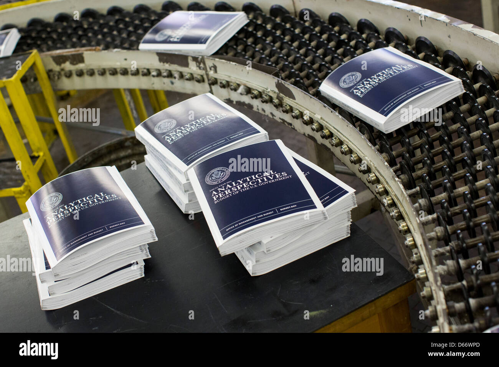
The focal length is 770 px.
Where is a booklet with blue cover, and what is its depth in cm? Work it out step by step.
Location: (389, 88)
Edge pixels: (319, 86), (463, 90)
Span in pixels = √((463 − 319)² + (90 − 86)²) = 144 px
Actual span ≈ 32.4 cm
Depth = focal length × actual span ÷ span in pixels = 770 × 32.4 ÷ 144 = 173.2 cm
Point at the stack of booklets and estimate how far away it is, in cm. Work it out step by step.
Location: (271, 204)
Edge pixels: (194, 188), (349, 221)
Span in pixels = √((349 − 194)² + (221 − 188)²) = 158 px
Actual span ≈ 32.2 cm
Depth = focal length × actual span ÷ span in pixels = 770 × 32.2 ÷ 158 = 156.9 cm
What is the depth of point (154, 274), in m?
1.612
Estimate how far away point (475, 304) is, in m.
1.336
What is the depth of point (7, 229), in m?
1.834
